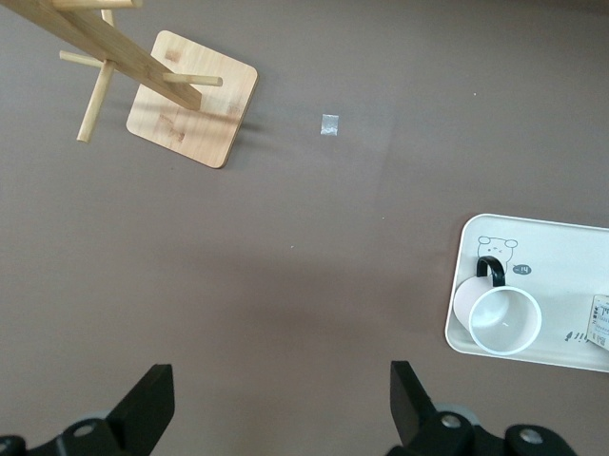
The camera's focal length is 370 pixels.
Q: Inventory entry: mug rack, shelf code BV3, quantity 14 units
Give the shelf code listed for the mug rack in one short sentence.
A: The shelf code is BV3.
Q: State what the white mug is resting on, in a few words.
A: On the white tray
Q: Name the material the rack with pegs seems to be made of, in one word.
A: Wood
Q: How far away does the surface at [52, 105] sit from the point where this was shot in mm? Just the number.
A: 565
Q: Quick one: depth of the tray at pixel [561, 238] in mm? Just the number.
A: 548
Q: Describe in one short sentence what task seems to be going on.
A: The robot seems to be getting ready to move the mug, perhaps to hang it on the wooden rack.
